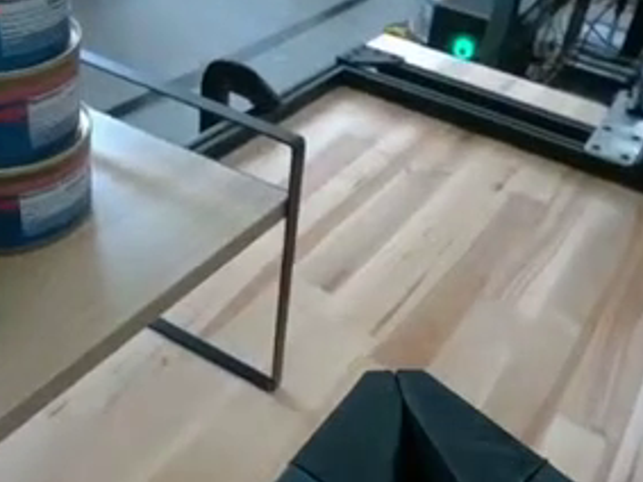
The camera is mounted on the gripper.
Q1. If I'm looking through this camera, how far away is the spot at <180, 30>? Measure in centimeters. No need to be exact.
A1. Roughly 342 cm.

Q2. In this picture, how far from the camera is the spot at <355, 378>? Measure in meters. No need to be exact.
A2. Roughly 0.48 m.

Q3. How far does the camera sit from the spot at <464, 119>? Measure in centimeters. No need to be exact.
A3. Roughly 81 cm.

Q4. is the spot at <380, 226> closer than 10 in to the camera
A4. No.

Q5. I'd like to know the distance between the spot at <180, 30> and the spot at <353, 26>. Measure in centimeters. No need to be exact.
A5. Roughly 85 cm.

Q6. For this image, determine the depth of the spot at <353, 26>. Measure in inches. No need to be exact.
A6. Roughly 145 in.

